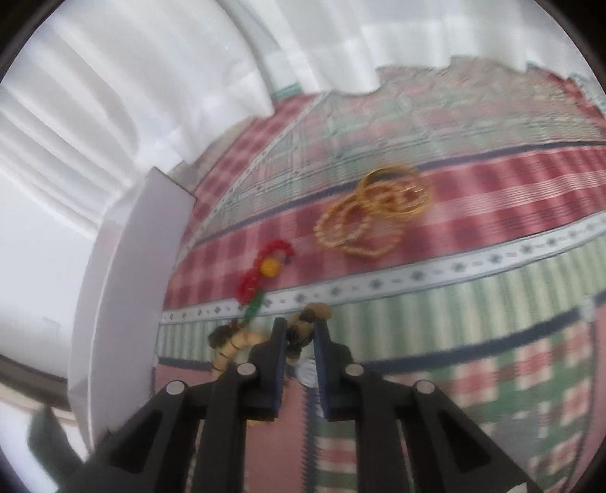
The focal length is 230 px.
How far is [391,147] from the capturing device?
8.38 inches

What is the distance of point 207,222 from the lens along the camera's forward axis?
31.8 centimetres

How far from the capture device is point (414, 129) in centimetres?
20.7

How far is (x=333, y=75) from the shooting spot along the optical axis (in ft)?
0.88

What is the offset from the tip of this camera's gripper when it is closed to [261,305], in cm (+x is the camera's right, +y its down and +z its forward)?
(-3.6, 0.5, 8.6)

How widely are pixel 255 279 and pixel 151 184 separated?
23.0cm

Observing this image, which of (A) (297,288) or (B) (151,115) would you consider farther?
(B) (151,115)

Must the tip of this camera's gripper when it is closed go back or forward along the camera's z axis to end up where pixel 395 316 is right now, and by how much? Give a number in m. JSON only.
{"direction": "forward", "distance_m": 0.025}

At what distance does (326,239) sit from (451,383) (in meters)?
0.16

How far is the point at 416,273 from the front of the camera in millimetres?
158

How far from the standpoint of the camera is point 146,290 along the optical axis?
0.28 meters

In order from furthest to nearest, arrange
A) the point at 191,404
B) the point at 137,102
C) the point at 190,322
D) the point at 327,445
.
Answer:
1. the point at 137,102
2. the point at 190,322
3. the point at 327,445
4. the point at 191,404

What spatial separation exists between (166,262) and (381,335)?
30.6 cm

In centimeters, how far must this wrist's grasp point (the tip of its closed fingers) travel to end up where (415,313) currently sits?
8.4

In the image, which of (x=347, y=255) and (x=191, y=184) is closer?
(x=347, y=255)

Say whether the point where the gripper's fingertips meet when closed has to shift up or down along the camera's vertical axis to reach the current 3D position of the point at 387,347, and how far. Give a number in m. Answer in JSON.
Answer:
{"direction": "down", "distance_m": 0.024}

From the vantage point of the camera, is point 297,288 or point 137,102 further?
point 137,102

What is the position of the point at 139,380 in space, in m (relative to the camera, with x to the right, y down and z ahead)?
(-0.227, 0.169, 0.242)

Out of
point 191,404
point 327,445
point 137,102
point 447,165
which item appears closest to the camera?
point 191,404

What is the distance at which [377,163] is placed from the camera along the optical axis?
21.4cm

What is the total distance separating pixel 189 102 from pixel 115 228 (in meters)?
0.36

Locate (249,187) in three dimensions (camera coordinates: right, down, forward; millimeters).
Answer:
(-67, -100, 300)

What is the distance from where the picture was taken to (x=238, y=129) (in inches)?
16.03

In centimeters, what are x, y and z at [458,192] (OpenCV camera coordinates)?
(13.8, -6.0, 16.1)

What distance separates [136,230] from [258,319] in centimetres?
21.9

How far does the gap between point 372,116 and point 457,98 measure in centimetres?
12.6

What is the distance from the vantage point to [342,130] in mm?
260
